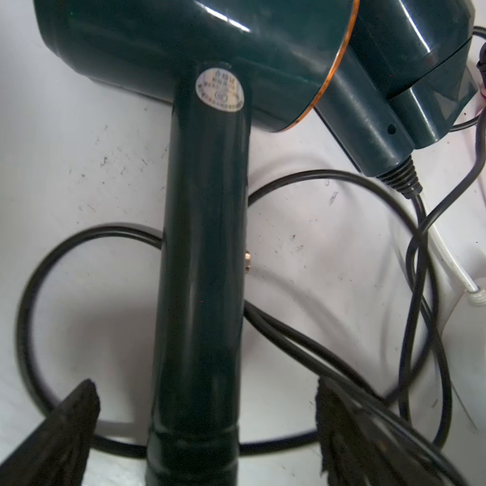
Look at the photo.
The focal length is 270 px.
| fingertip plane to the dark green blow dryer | 5.7 centimetres |
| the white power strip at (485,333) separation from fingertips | 21.0 centimetres |
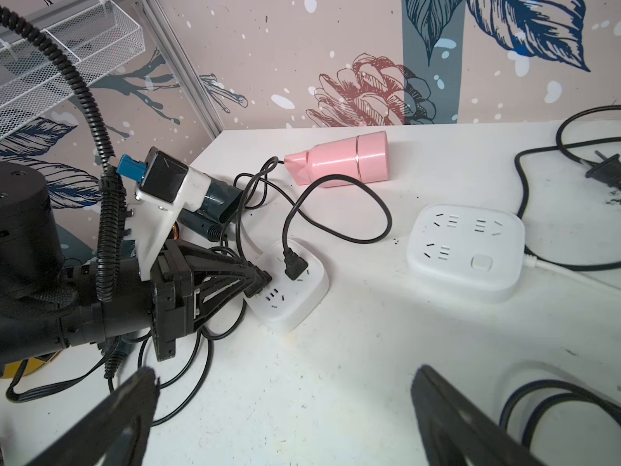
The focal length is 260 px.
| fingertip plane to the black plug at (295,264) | 20.2 centimetres |
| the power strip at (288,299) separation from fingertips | 20.9 centimetres |
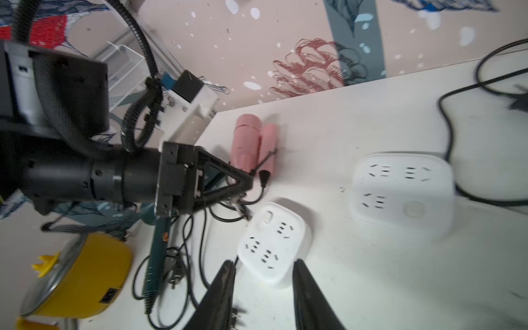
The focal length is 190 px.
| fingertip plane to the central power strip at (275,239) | 13.1 centimetres |
